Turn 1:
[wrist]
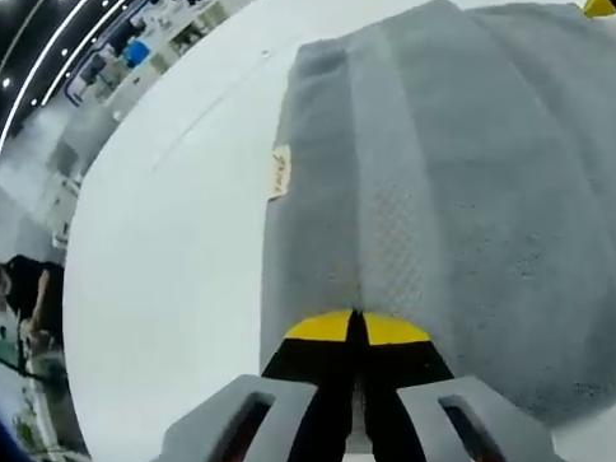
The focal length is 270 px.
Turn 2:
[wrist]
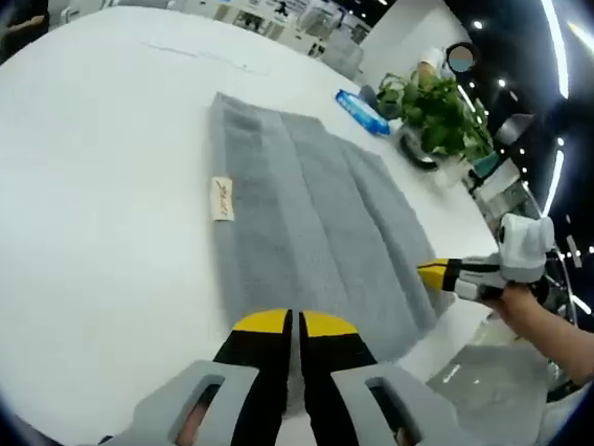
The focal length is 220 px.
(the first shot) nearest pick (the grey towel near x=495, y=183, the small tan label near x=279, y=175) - the grey towel
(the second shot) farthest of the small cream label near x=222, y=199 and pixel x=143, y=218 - the small cream label near x=222, y=199
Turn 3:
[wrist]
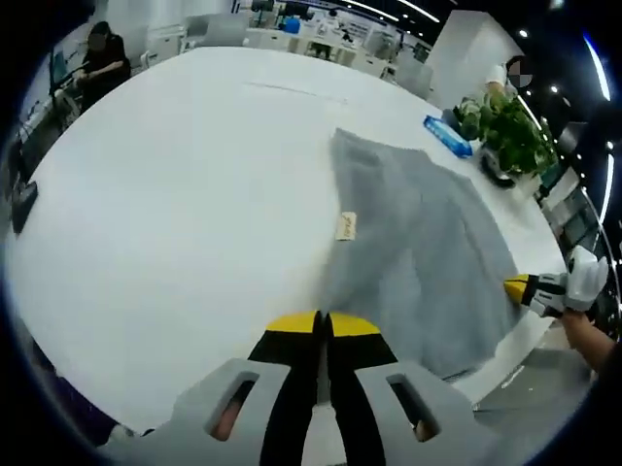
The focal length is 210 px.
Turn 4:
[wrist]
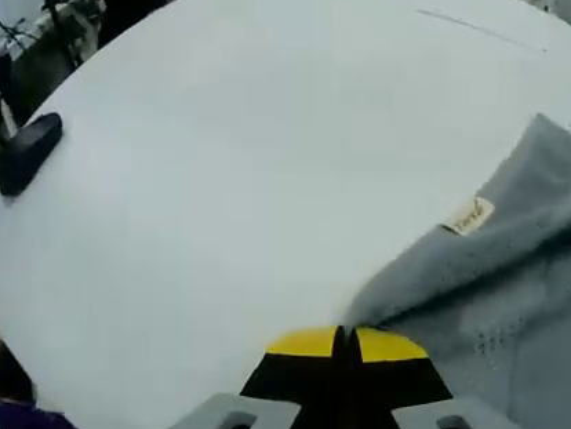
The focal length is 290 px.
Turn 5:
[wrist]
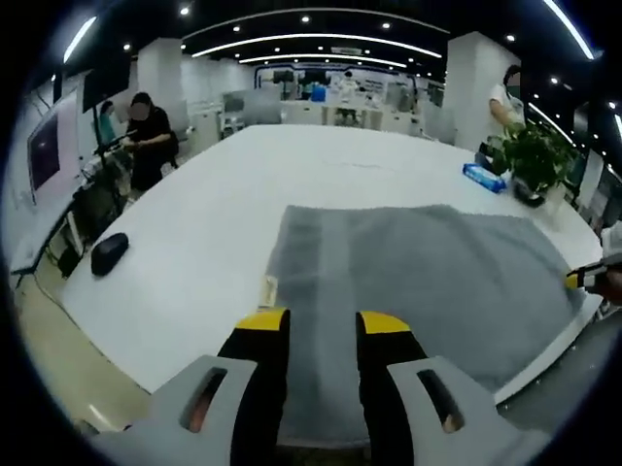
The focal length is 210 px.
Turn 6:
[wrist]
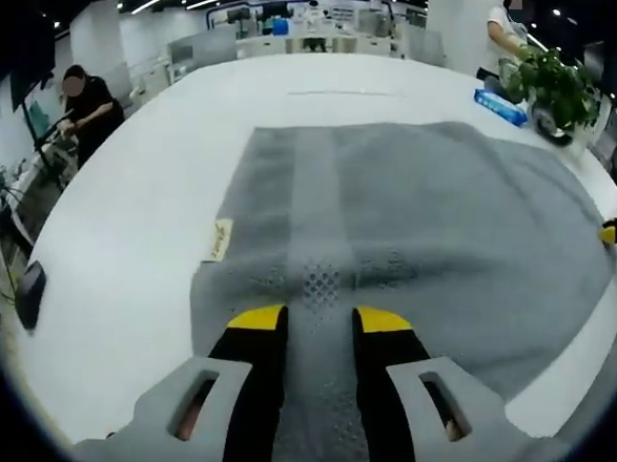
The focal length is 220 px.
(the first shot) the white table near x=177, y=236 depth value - 26.3 cm
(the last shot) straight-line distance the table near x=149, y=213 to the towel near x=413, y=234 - 24.8 cm
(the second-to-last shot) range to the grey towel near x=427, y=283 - 24.1 cm
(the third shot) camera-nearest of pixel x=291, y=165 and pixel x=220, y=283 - pixel x=220, y=283
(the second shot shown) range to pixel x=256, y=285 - 16.1 cm
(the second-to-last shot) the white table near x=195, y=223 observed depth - 32.7 cm
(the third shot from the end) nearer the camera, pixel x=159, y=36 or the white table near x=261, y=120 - the white table near x=261, y=120
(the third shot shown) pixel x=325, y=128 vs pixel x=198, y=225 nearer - pixel x=198, y=225
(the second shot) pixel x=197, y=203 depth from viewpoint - 18.8 cm
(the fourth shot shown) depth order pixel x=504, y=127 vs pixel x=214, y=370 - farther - pixel x=504, y=127
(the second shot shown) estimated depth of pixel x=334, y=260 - 21.0 cm
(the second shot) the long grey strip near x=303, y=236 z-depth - 20.5 cm
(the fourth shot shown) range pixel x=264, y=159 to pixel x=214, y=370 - 13.4 cm
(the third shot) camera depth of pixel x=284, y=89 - 42.5 cm
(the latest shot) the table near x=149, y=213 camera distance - 19.3 cm
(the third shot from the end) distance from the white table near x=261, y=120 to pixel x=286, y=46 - 13.1 cm
